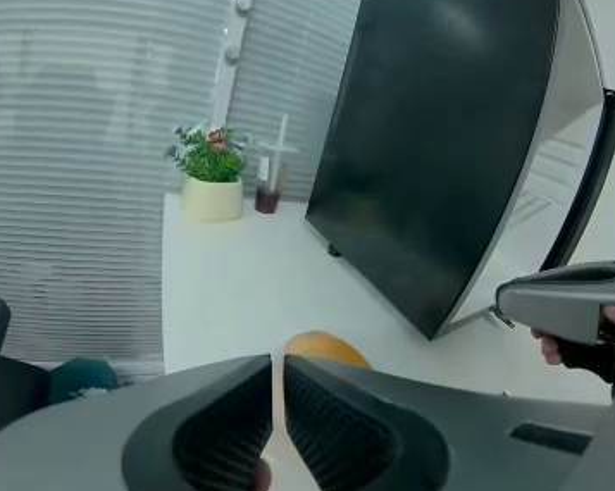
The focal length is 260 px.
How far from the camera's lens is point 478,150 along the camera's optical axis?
0.235 m

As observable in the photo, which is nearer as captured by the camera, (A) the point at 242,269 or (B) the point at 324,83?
(A) the point at 242,269

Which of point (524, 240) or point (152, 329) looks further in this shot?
point (152, 329)

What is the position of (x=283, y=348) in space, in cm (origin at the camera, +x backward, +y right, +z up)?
(-26.1, -2.4, -10.7)

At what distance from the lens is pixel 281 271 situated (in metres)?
0.388

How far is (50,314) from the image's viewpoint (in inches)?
21.43

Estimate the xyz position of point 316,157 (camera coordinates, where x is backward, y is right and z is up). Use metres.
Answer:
(-0.677, 0.026, 0.237)

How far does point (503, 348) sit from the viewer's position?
1.108ft

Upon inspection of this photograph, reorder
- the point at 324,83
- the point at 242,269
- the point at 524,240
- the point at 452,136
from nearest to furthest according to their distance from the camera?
1. the point at 452,136
2. the point at 242,269
3. the point at 524,240
4. the point at 324,83

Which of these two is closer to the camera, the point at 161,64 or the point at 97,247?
the point at 161,64

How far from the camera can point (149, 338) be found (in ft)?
2.460

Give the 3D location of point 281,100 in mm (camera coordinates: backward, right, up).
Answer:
(-551, -56, 339)

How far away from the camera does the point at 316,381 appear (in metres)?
0.087

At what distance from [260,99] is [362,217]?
0.370m

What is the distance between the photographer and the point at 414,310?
1.030 ft

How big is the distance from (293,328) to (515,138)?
30.0cm

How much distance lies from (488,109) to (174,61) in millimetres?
544

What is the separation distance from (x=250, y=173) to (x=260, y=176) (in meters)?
0.052

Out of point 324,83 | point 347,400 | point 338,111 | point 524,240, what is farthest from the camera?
point 324,83

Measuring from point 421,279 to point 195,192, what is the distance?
391mm

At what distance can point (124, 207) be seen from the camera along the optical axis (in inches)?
20.44

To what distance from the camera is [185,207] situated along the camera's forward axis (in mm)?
459

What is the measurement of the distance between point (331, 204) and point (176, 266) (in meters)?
0.277
